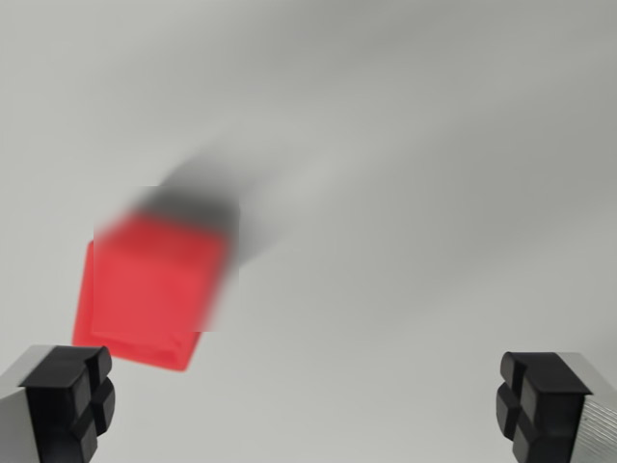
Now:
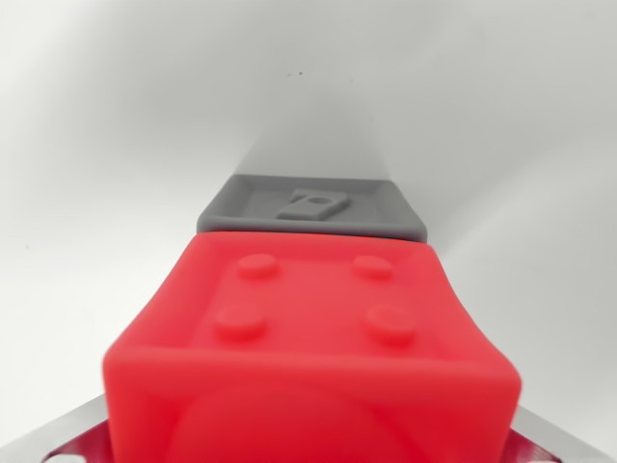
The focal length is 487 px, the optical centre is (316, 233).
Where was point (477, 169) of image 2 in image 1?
[280, 211]
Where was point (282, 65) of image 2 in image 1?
[190, 142]
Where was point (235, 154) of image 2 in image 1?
[159, 179]
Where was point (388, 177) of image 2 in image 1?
[235, 206]
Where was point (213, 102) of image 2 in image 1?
[152, 152]
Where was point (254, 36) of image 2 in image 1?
[178, 126]
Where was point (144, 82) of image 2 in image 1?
[119, 135]
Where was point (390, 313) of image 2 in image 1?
[180, 253]
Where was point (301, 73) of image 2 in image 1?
[198, 148]
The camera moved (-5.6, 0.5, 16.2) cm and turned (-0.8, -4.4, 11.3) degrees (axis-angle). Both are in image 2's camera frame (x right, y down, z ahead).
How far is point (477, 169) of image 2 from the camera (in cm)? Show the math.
Match in image 1: (280, 211)
Lens distortion: small
Without the rotation = (280, 211) rotated by (0.8, 4.4, -11.3) degrees = (313, 208)
Disparity in x = 313 - 477 = -164 px
Pixels from centre = 313 - 316 = -3 px
Depth = (focal length × move right - pixels from centre × move ahead) / disparity = (487 × (-5.6) - (-3) × 16.2) / (-164) = (-2727.2 - (-48.6)) / (-164) = -2678.6 / (-164) = 16.3 cm
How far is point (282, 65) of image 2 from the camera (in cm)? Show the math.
Match in image 1: (190, 142)
Lens distortion: small
Without the rotation = (190, 142) rotated by (0.8, 4.4, -11.3) degrees = (213, 159)
Disparity in y = 159 - 65 = 94 px
Pixels from centre = 159 - 233 = -74 px
Depth = (focal length × move down - pixels from centre × move ahead) / disparity = (487 × 0.5 - (-74) × 16.2) / 94 = (243.5 - (-1198.8)) / 94 = 1442.3 / 94 = 15.3 cm
